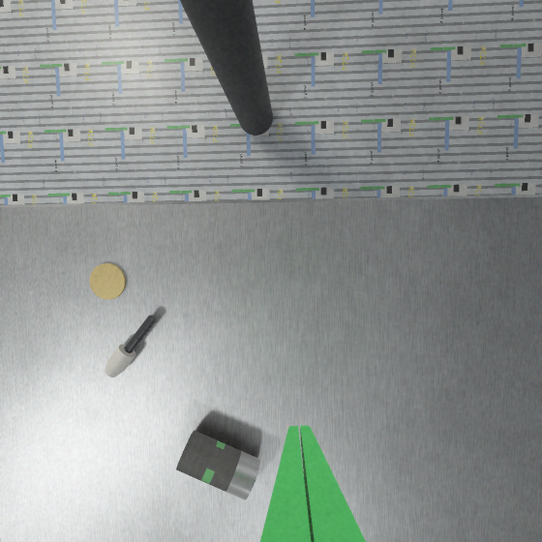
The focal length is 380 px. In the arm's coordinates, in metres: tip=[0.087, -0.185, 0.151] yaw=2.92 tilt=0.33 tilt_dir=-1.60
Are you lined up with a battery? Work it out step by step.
Battery: at (219, 465)
Spot straight below the gripper: (296, 341)
Offset right in the picture ≈ -0.050 m
Offset up in the picture ≈ -0.074 m
Picture right, in the arm's axes = (cos(yaw), sin(yaw)) = (cos(2.92), sin(2.92)) = (-0.976, 0.220)
Picture up, in the arm's axes = (-sin(yaw), cos(yaw)) = (-0.220, -0.976)
Move = offset right × picture right + offset up × picture up = -0.050 × (-0.976, 0.220) + (-0.074) × (-0.220, -0.976) = (0.065, 0.061) m
Target = tip + move = (0.087, -0.185) + (0.065, 0.061) = (0.152, -0.124) m
Distance to move = √(0.065² + 0.061²) = 0.089 m
Lined up (within 0.02 m)? 0.089 ≥ 0.02, so no
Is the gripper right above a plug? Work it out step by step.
Plug: at (128, 349)
Spot straight below the gripper: (296, 341)
Offset right in the picture ≈ -0.113 m
Offset up in the picture ≈ -0.003 m
Picture right, in the arm's axes = (cos(yaw), sin(yaw)) = (cos(2.92), sin(2.92)) = (-0.976, 0.220)
Picture up, in the arm's axes = (-sin(yaw), cos(yaw)) = (-0.220, -0.976)
Move = offset right × picture right + offset up × picture up = -0.113 × (-0.976, 0.220) + (-0.003) × (-0.220, -0.976) = (0.111, -0.022) m
Target = tip + move = (0.087, -0.185) + (0.111, -0.022) = (0.198, -0.207) m
Distance to move = √(0.111² + (-0.022)²) = 0.113 m
Lined up (within 0.02 m)? 0.113 ≥ 0.02, so no
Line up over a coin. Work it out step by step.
Coin: at (107, 281)
Spot straight below the gripper: (296, 341)
Offset right in the picture ≈ -0.129 m
Offset up in the picture ≈ 0.043 m
Picture right, in the arm's axes = (cos(yaw), sin(yaw)) = (cos(2.92), sin(2.92)) = (-0.976, 0.220)
Picture up, in the arm's axes = (-sin(yaw), cos(yaw)) = (-0.220, -0.976)
Move = offset right × picture right + offset up × picture up = -0.129 × (-0.976, 0.220) + 0.043 × (-0.220, -0.976) = (0.116, -0.070) m
Target = tip + move = (0.087, -0.185) + (0.116, -0.070) = (0.203, -0.255) m
Distance to move = √(0.116² + (-0.070)²) = 0.135 m
Lined up already (within 0.02 m)? 0.135 ≥ 0.02, so no
